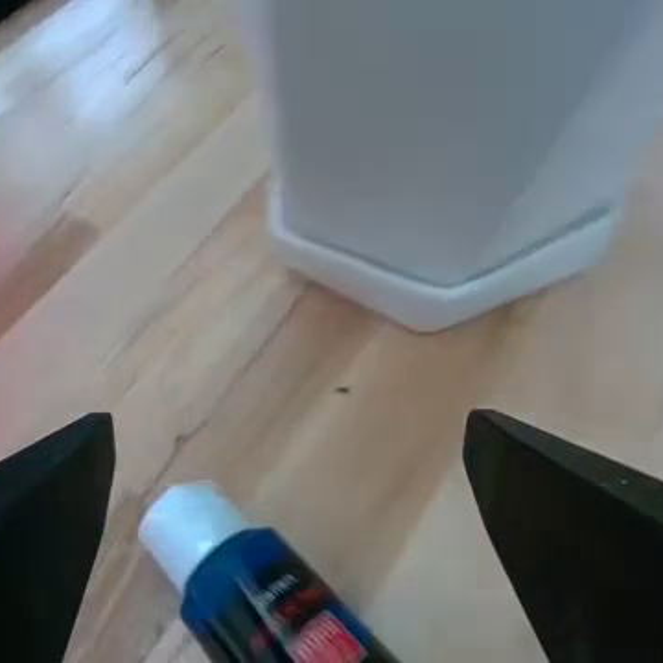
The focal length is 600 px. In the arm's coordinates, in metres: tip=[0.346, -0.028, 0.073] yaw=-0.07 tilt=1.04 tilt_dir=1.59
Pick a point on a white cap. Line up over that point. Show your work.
White cap: pixel (186, 520)
Where the gripper would land: (328, 578)
Gap right in the picture ≈ -0.036 m
Gap up in the picture ≈ 0.009 m
Picture right, in the arm's axes = (cos(yaw), sin(yaw)) = (cos(-0.07), sin(-0.07)) = (0.998, -0.070)
Picture up, in the arm's axes = (-sin(yaw), cos(yaw)) = (0.070, 0.998)
Move = gap right × picture right + gap up × picture up = -0.036 × (0.998, -0.070) + 0.009 × (0.070, 0.998) = (-0.035, 0.012) m
New position = tip + move = (0.346, -0.028) + (-0.035, 0.012) = (0.311, -0.016) m
Distance to move = √((-0.035)² + 0.012²) = 0.037 m
Lined up before moving (within 0.02 m)? 0.037 ≥ 0.02, so no
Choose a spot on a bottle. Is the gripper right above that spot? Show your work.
Bottle: pixel (256, 593)
Where the gripper would land: (328, 578)
Gap right in the picture ≈ -0.016 m
Gap up in the picture ≈ -0.012 m
Picture right, in the arm's axes = (cos(yaw), sin(yaw)) = (cos(-0.07), sin(-0.07)) = (0.998, -0.070)
Picture up, in the arm's axes = (-sin(yaw), cos(yaw)) = (0.070, 0.998)
Move = gap right × picture right + gap up × picture up = -0.016 × (0.998, -0.070) + (-0.012) × (0.070, 0.998) = (-0.017, -0.011) m
New position = tip + move = (0.346, -0.028) + (-0.017, -0.011) = (0.329, -0.039) m
Distance to move = √((-0.017)² + (-0.011)²) = 0.02025 m
Lined up (within 0.02 m)? 0.02025 ≥ 0.02, so no
